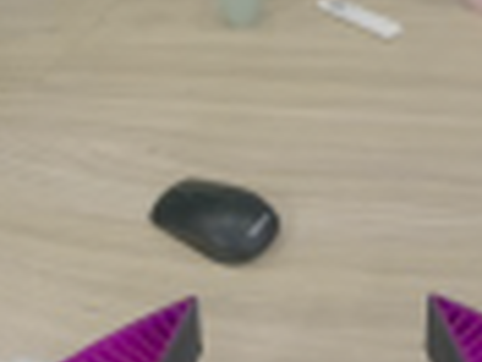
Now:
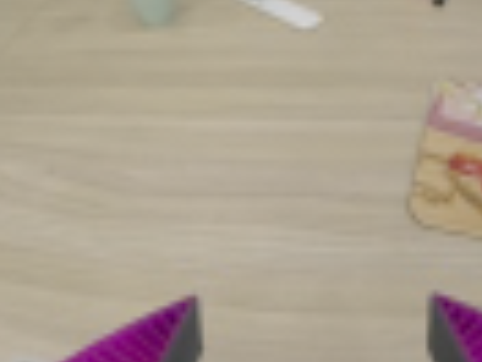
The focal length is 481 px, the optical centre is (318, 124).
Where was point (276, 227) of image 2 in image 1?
[389, 202]
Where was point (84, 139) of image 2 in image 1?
[186, 122]
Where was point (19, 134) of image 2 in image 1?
[112, 115]
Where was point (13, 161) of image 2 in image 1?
[109, 140]
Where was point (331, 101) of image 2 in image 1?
[421, 99]
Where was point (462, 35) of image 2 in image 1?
out of view
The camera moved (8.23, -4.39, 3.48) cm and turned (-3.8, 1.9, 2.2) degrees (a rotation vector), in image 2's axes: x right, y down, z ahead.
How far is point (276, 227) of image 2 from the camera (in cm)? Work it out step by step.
In image 1: (389, 202)
Lens distortion: small
Without the rotation = (389, 202) rotated by (3.8, -1.9, -2.2) degrees = (375, 167)
Parallax in x = 375 - 276 = 99 px
Pixels from centre = 375 - 318 = 57 px
Depth = (focal length × move right - pixels from centre × move ahead) / parallax = (481 × 8.23 - 57 × 3.48) / 99 = (3958.63 - 198.36) / 99 = 3760.27 / 99 = 38.0 cm
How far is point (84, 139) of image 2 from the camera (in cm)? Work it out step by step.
In image 1: (186, 122)
Lens distortion: too large to triangulate
Depth by eye ≈ 44.5 cm
